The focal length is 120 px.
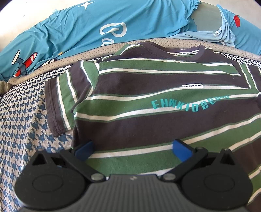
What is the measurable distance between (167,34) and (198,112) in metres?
0.260

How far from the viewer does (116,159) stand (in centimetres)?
13.5

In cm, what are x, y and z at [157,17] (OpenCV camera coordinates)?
(6.9, -26.5, 26.1)

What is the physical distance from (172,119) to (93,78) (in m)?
0.144

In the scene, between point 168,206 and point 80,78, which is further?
point 80,78

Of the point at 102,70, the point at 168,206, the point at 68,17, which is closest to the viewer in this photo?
the point at 168,206

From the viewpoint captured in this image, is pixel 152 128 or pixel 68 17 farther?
pixel 68 17

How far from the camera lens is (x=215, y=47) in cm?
28.0

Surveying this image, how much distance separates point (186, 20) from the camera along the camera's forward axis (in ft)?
0.821

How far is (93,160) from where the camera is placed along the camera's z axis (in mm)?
135

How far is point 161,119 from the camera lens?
161mm

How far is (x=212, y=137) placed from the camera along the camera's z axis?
0.135 metres

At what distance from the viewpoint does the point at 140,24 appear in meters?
0.274

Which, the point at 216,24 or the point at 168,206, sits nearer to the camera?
the point at 168,206

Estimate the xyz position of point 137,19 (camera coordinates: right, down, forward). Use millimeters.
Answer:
(12, -257, 264)

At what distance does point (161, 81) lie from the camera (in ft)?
0.652

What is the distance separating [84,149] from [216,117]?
0.177 metres

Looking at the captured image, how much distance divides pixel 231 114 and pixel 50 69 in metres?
0.452

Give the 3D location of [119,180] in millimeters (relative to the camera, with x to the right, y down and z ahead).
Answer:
(-7, 36, 57)

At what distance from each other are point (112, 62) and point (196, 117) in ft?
0.549

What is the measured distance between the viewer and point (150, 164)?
12.9cm

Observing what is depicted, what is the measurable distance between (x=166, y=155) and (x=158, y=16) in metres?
0.344

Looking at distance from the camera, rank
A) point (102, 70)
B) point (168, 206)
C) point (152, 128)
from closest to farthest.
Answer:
point (168, 206), point (152, 128), point (102, 70)
